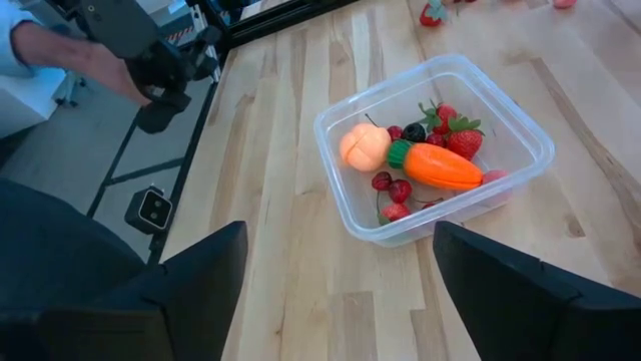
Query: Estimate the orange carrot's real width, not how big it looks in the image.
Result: 0.036 metres
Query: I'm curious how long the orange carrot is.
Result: 0.091 metres
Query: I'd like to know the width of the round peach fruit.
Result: 0.051 metres
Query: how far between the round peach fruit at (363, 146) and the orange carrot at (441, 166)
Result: 0.080 metres
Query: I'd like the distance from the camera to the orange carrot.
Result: 0.298 metres
